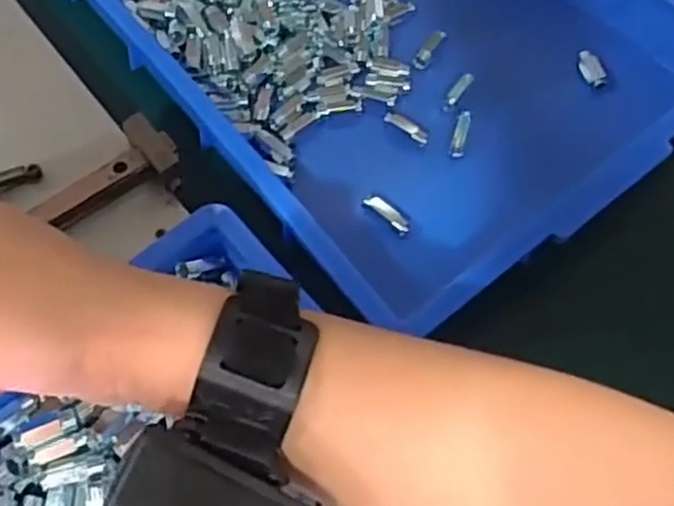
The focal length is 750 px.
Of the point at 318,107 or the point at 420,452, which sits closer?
the point at 420,452

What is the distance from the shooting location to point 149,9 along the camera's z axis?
46.8cm

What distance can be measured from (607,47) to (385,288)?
0.23 metres

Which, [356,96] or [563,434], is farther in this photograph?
[356,96]

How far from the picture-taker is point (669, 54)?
0.46 metres

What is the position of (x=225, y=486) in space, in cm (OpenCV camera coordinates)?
(-3.7, 7.5, 25.0)

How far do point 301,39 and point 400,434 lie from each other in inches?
11.00

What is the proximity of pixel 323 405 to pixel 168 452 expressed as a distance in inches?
2.09

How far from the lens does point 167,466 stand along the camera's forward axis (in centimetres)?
24.4

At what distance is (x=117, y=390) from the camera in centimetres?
26.6

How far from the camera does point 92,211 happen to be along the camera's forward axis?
0.38 meters

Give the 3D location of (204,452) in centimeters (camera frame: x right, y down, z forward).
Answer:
(-4.4, 6.4, 25.1)

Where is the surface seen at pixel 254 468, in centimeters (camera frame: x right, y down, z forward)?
(-2.8, 7.0, 25.5)

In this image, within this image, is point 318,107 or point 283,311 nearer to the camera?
point 283,311

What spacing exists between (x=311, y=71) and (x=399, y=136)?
0.231 ft

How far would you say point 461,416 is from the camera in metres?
0.26

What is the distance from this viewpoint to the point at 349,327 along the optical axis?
0.27 meters

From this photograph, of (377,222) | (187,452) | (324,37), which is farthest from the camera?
(324,37)

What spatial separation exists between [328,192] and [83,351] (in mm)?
205

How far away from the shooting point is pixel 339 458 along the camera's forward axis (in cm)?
26.5

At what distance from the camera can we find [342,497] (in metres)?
0.27

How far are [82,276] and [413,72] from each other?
28.4 cm

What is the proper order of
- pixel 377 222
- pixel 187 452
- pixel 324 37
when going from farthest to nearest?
pixel 324 37, pixel 377 222, pixel 187 452
